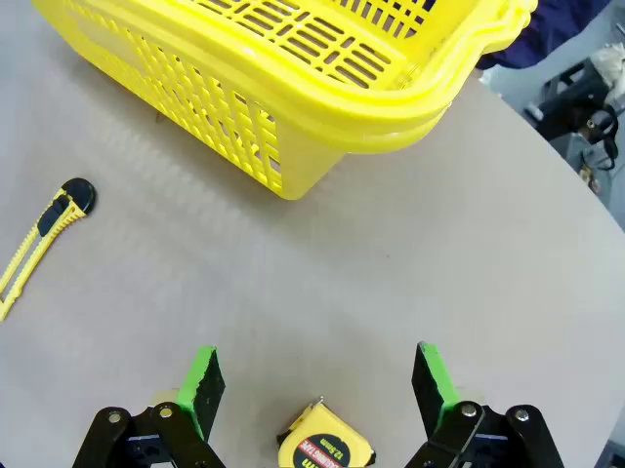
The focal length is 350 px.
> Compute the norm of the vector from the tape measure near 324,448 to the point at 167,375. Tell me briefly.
Roughly 12.2 cm in a straight line.
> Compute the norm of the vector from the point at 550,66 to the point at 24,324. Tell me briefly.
Roughly 250.2 cm in a straight line.
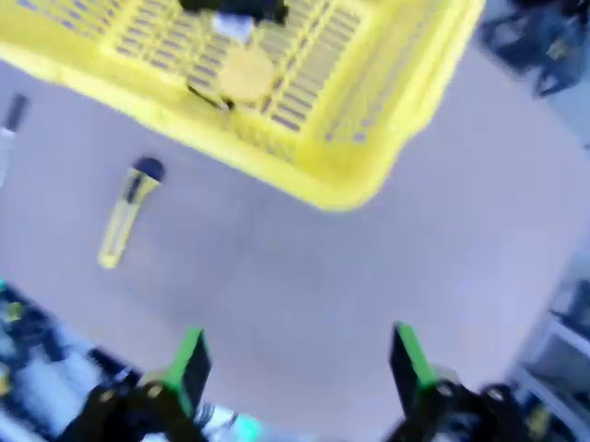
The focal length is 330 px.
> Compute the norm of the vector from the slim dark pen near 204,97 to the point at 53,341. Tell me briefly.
Roughly 57.9 cm in a straight line.
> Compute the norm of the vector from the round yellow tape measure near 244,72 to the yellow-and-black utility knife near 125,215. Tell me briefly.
Roughly 20.8 cm in a straight line.
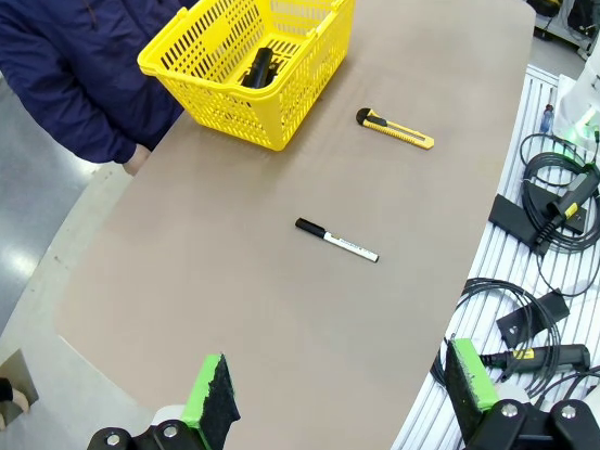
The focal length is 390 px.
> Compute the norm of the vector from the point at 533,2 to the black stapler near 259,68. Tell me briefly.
Roughly 213.1 cm in a straight line.
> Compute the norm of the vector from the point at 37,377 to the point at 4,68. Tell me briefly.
Roughly 144.3 cm in a straight line.
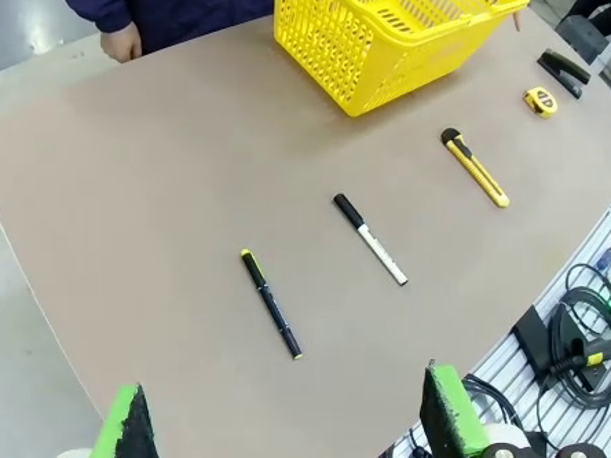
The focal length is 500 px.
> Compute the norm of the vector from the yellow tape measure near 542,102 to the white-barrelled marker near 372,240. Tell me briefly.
Roughly 49.2 cm in a straight line.
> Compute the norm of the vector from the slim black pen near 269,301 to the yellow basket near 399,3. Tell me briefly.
Roughly 62.0 cm in a straight line.
